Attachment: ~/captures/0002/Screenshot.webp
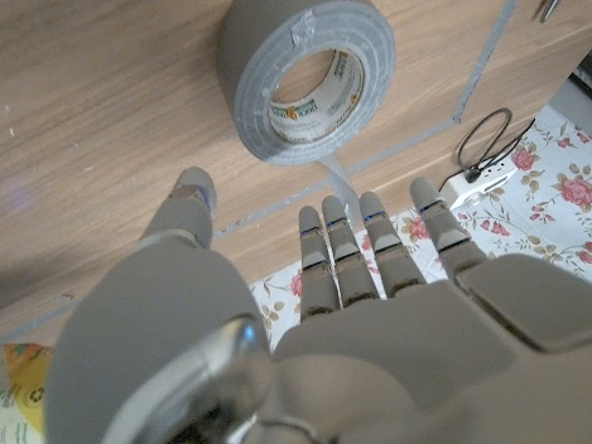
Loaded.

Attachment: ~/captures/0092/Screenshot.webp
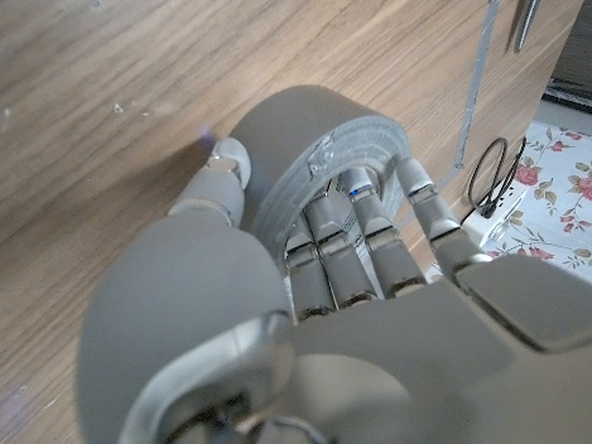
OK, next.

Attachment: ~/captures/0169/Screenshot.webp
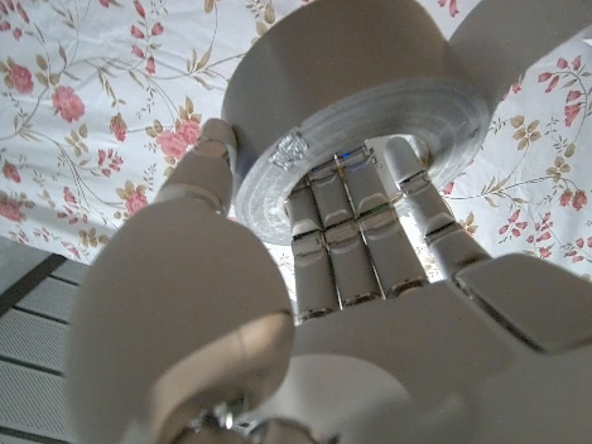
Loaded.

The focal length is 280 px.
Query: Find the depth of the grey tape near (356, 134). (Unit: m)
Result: ~0.103 metres.
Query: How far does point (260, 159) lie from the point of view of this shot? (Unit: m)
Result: ~0.102 metres.
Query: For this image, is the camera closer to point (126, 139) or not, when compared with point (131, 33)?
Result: No.
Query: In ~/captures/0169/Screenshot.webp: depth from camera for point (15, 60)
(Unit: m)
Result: ~0.518 metres.
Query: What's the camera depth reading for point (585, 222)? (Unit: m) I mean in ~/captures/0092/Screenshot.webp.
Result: ~0.529 metres.
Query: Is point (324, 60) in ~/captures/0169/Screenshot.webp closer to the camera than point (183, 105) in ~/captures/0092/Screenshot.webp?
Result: Yes.
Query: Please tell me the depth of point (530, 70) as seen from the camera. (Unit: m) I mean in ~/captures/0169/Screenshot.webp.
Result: ~0.460 metres.
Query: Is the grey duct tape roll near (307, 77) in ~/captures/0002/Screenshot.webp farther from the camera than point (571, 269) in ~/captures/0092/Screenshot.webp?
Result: No.
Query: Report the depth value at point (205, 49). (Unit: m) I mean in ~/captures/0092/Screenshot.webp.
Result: ~0.131 metres.
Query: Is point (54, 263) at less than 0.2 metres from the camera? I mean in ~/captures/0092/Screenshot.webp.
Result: Yes.
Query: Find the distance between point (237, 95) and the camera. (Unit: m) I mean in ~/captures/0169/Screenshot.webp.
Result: ~0.113 metres.
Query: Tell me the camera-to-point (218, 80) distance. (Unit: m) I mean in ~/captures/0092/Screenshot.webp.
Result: ~0.141 metres.
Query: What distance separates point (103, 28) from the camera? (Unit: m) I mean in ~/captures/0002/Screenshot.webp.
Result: ~0.183 metres.
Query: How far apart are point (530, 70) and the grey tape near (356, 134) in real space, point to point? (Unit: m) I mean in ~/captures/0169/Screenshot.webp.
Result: ~0.550 metres.
